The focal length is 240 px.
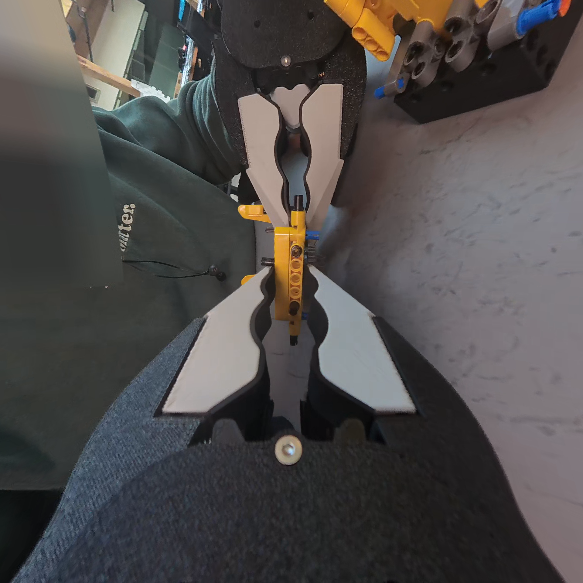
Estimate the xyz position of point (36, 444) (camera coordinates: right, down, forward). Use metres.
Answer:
(-0.205, 0.123, 0.197)

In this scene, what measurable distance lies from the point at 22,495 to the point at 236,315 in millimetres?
281

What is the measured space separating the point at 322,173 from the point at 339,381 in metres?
0.134

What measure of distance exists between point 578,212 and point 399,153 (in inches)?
3.78

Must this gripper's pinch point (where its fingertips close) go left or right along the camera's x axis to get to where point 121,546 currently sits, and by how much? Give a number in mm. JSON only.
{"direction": "left", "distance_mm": 27}

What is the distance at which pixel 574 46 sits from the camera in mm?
88

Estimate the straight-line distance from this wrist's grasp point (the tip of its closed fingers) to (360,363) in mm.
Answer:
88

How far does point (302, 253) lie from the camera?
0.135 metres

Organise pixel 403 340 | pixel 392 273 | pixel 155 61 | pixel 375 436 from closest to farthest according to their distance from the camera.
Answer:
pixel 375 436 → pixel 403 340 → pixel 392 273 → pixel 155 61

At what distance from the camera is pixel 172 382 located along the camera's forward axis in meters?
0.070

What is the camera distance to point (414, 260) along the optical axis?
13.0 centimetres

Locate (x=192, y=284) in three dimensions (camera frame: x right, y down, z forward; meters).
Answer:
(-0.119, -0.008, 0.293)

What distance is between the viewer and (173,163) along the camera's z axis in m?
0.333

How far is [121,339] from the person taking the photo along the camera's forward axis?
23.0cm

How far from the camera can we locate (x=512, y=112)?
10.2cm

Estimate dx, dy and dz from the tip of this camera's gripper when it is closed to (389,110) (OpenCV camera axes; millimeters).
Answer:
(66, -107, 11)

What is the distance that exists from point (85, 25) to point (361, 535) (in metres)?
7.474

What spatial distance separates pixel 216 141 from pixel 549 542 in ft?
1.412

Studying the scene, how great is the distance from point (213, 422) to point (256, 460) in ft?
0.060

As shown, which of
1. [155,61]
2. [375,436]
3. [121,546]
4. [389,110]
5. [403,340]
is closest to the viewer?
[121,546]

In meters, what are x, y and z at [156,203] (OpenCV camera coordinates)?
(-0.172, -0.112, 0.312)

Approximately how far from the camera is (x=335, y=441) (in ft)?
0.186

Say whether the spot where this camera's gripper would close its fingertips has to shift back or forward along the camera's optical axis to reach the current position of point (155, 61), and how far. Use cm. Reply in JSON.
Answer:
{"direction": "forward", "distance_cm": 427.1}

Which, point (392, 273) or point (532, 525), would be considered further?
point (392, 273)

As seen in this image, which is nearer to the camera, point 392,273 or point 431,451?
point 431,451

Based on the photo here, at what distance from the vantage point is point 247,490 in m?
0.046
